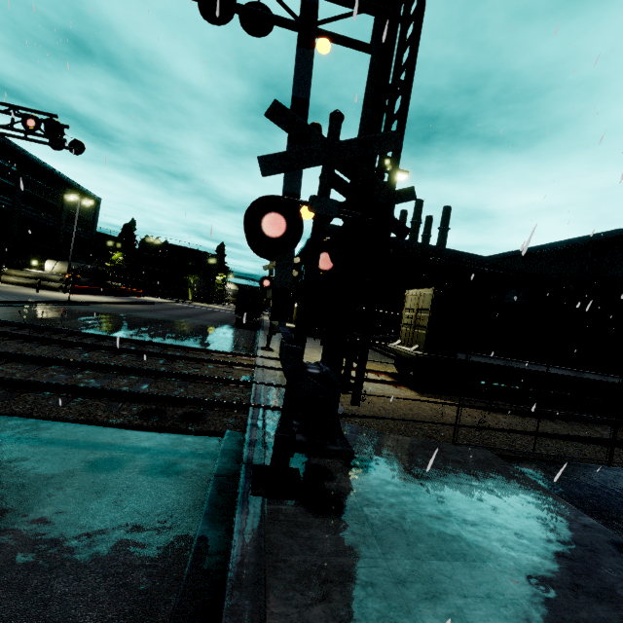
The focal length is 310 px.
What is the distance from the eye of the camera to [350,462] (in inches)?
208

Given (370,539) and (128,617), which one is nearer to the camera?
(128,617)

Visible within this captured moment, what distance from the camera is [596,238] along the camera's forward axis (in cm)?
3353

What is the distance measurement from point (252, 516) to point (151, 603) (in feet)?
3.70

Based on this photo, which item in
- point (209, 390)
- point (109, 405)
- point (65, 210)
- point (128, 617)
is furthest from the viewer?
point (65, 210)

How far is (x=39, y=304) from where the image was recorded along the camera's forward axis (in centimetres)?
2161

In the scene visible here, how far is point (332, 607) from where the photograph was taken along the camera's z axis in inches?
103

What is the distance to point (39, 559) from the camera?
2.91m

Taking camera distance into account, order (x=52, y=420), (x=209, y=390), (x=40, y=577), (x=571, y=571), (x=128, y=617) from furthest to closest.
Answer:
(x=209, y=390), (x=52, y=420), (x=571, y=571), (x=40, y=577), (x=128, y=617)

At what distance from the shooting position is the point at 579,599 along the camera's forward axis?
124 inches

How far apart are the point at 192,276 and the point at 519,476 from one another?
74492 mm

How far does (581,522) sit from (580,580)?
62.7 inches

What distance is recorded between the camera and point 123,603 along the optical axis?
2.64 meters

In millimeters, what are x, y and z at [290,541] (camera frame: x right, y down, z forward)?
(-221, 2426, 3283)

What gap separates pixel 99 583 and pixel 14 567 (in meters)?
0.79

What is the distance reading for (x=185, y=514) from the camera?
3.80 meters

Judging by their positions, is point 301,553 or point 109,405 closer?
point 301,553

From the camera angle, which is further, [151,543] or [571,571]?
[571,571]

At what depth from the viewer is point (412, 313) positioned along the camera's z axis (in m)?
14.1

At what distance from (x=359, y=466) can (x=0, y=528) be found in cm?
447

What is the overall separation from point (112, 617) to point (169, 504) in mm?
1426

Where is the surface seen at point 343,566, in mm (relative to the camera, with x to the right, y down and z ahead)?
(312, 2514, 3076)

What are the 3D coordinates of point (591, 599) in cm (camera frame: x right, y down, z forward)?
(285, 293, 318)
